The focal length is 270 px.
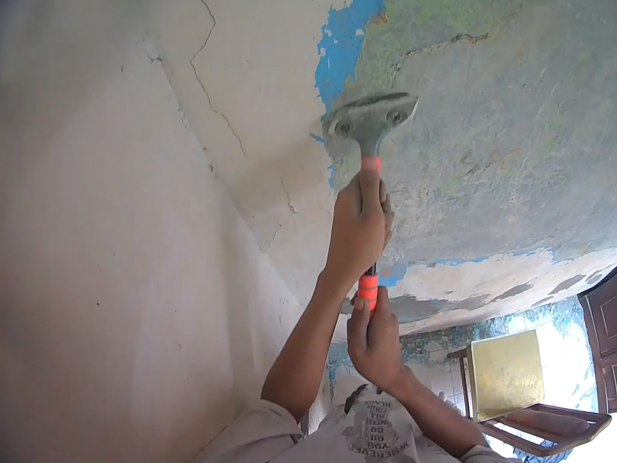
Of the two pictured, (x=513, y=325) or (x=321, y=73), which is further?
(x=513, y=325)

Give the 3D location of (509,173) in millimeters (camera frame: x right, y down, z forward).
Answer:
(336, -100, 359)

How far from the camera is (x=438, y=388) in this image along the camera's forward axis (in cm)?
121.2

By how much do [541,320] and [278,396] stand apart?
189.3 centimetres

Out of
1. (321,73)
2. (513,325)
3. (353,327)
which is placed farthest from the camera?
(513,325)

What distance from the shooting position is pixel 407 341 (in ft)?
4.596

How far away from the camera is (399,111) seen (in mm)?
259

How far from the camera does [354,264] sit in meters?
0.274

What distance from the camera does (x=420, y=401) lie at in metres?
0.296

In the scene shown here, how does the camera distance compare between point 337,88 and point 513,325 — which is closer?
point 337,88

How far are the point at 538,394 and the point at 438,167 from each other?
1.272 metres

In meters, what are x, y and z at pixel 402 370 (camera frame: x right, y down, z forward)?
(0.122, 0.188, 0.314)

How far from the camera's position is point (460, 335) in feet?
4.418

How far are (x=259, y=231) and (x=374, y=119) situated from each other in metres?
0.326

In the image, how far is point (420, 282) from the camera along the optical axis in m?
0.734

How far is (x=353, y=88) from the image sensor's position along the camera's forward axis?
0.891 feet

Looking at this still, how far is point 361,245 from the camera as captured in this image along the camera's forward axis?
27.0 cm

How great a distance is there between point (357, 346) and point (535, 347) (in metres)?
1.236

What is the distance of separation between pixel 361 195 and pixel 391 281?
510 mm

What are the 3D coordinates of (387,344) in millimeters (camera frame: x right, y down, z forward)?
(95, 140, 305)

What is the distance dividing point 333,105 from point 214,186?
0.208m

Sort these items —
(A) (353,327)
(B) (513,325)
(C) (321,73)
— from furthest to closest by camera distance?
(B) (513,325) → (A) (353,327) → (C) (321,73)
